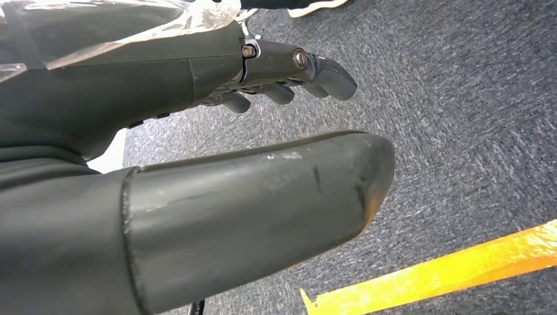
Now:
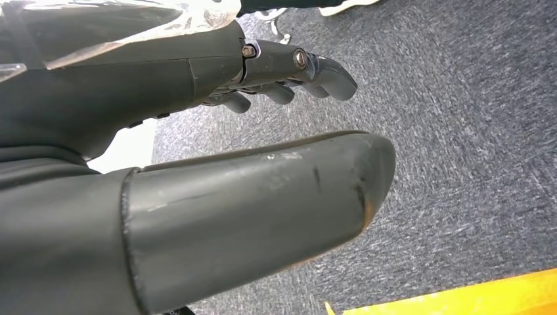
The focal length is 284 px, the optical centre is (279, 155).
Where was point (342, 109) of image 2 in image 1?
[312, 106]
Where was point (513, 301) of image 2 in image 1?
[463, 271]
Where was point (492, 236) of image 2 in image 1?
[446, 216]
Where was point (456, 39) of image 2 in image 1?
[412, 40]
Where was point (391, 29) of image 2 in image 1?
[354, 30]
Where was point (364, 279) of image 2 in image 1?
[336, 264]
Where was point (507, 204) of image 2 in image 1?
[457, 186]
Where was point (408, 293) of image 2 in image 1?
[375, 273]
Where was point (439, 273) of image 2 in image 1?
[401, 252]
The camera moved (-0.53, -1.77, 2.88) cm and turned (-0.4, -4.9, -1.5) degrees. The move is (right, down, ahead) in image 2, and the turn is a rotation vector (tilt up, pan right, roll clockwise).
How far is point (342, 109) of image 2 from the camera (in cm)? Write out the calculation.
Same point in image 1: (312, 106)
Lens distortion: small
Corrected for the turn = (312, 106) rotated by (0.4, 4.9, 1.5) degrees = (338, 104)
Shift in y = 104 - 109 = -5 px, too small to triangulate
Depth ≈ 78.5 cm
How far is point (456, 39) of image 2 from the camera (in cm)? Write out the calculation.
Same point in image 1: (412, 40)
Lens distortion: small
Corrected for the turn = (412, 40) rotated by (0.4, 4.9, 1.5) degrees = (447, 36)
Shift in x = 447 - 456 = -9 px, too small to triangulate
Depth ≈ 62.5 cm
